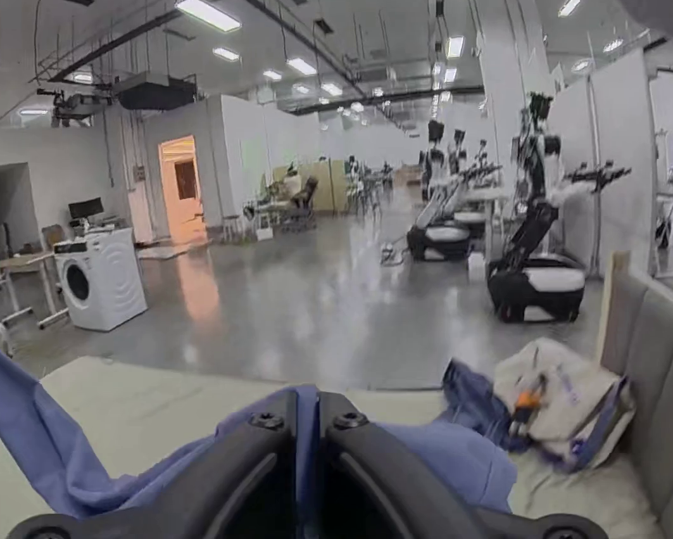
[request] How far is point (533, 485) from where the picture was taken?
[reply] 59.5 centimetres
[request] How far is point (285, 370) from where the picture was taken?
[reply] 211.2 centimetres
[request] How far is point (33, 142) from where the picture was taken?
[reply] 521.8 centimetres
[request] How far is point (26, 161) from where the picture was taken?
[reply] 510.5 centimetres
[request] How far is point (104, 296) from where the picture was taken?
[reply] 269.3 centimetres
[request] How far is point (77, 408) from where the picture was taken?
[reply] 95.3 centimetres
